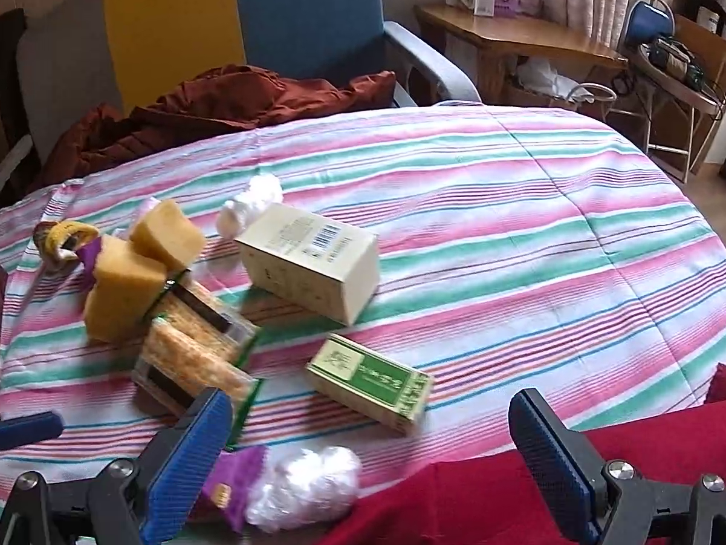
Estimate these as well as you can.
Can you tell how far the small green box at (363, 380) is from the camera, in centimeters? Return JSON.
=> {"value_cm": 20.9}
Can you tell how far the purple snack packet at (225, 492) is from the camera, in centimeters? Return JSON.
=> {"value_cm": 17.0}
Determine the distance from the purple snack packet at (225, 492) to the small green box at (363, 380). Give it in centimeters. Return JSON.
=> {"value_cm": 10.3}
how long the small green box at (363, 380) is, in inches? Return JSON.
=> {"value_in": 2.8}
